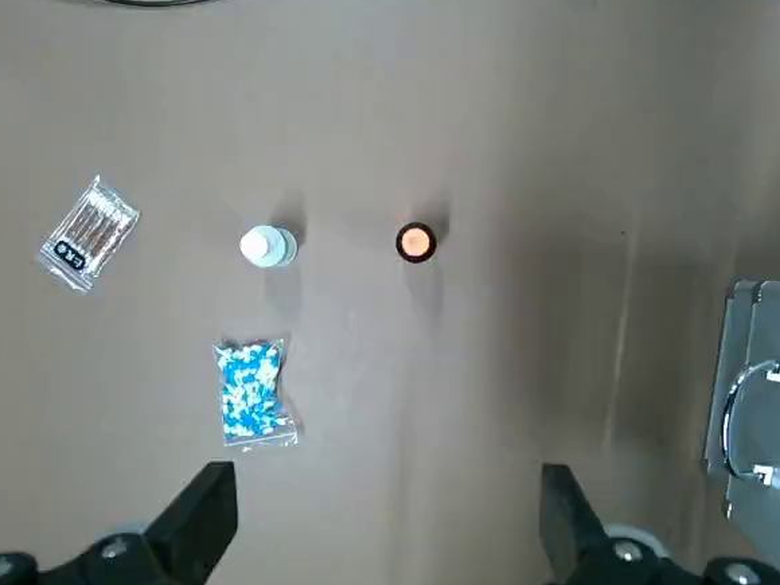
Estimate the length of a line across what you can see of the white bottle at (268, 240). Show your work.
Real size ≈ 4.4 cm
Edge pixels: (268, 226), (268, 266)
Apparent size = 266 - 226 = 40 px
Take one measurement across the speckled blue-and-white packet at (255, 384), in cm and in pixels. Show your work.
Real size ≈ 13.0 cm
Edge pixels: (251, 344), (261, 444)
Apparent size = sqrt((261 - 251)^2 + (444 - 344)^2) = 100 px
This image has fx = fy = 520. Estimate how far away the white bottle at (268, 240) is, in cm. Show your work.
Distance from the camera = focal length * real size / apparent size = 520 * 4.4 / 40 = 57.2 cm
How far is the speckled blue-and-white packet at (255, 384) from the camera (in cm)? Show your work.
Distance from the camera = focal length * real size / apparent size = 520 * 13.0 / 100 = 67.6 cm
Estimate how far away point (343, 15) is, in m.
0.620
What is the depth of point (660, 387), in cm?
65.6
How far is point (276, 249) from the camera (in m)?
0.574
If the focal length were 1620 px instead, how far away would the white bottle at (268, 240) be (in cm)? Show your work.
Distance from the camera = focal length * real size / apparent size = 1620 * 4.4 / 40 = 178.2 cm
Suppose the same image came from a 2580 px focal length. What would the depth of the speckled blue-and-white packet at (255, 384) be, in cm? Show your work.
Distance from the camera = focal length * real size / apparent size = 2580 * 13.0 / 100 = 335.4 cm
